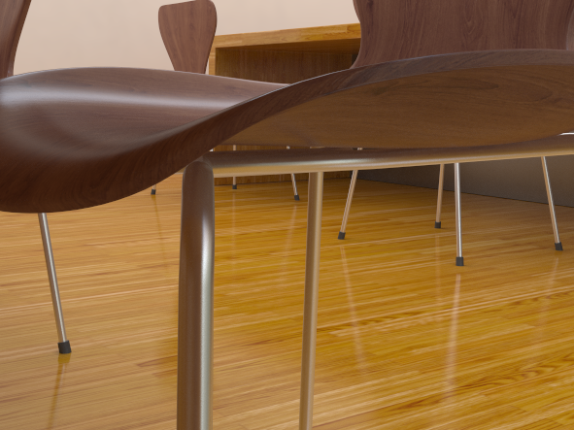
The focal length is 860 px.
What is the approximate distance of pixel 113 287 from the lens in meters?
1.67

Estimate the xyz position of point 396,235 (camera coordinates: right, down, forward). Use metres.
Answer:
(0.30, 0.05, 2.35)

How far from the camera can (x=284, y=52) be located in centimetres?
362

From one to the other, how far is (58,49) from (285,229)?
1.72 meters

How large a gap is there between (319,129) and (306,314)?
0.43 meters

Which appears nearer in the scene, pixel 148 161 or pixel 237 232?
pixel 148 161

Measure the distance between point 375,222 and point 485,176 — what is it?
2.93 ft

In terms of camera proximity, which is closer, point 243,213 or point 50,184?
point 50,184

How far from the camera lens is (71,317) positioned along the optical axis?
1.45 meters

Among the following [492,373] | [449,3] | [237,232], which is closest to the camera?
[449,3]

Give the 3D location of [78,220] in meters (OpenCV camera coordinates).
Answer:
(-0.61, 0.02, 2.51)

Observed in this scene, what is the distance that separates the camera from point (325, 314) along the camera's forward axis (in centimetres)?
150

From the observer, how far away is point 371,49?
2.06 feet

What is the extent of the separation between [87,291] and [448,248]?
935mm

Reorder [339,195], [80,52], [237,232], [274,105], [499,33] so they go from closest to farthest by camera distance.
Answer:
[274,105]
[499,33]
[237,232]
[339,195]
[80,52]

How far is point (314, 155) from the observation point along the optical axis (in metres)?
0.49

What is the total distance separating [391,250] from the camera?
212 cm

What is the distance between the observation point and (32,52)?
3.56 metres

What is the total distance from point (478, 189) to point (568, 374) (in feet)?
7.11

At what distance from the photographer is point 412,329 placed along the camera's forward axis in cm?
142

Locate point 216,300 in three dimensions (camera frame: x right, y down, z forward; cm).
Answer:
(-13, 16, 159)

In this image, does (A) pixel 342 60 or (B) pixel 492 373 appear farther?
(A) pixel 342 60

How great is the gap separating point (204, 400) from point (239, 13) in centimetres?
400
